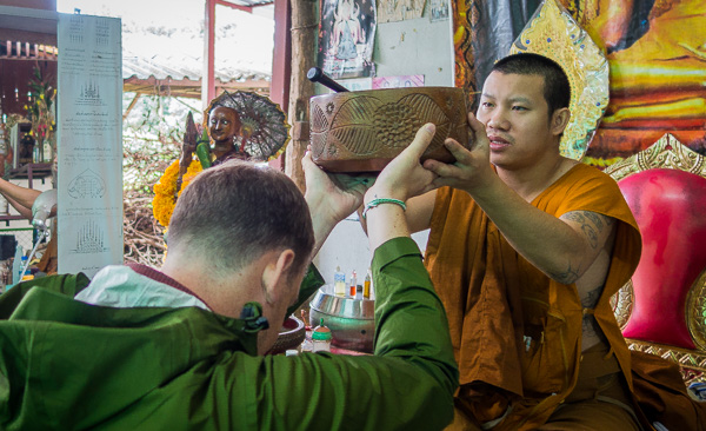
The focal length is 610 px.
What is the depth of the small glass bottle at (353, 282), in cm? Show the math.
Edge pixels: (354, 270), (353, 298)
Actual size: about 14.6 cm
Apparent size = sqrt((354 - 353)^2 + (298 - 270)^2) = 28 px
Depth = focal length * actual size / apparent size = 610 * 14.6 / 28 = 318.1 cm
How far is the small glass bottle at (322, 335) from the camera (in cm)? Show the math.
Edge pixels: (321, 318), (322, 351)
Actual size: about 13.0 cm
Apparent size = sqrt((322 - 321)^2 + (351 - 318)^2) = 33 px
Depth = focal length * actual size / apparent size = 610 * 13.0 / 33 = 240.3 cm
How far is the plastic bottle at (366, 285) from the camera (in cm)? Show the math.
Edge pixels: (367, 269), (367, 299)
Actual size: about 15.3 cm
Apparent size = 299 - 269 = 30 px
Depth = focal length * actual size / apparent size = 610 * 15.3 / 30 = 311.1 cm
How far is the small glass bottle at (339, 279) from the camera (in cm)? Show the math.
Edge pixels: (339, 266), (339, 296)
Actual size: about 15.8 cm
Apparent size = 296 - 266 = 30 px
Depth = focal length * actual size / apparent size = 610 * 15.8 / 30 = 321.3 cm
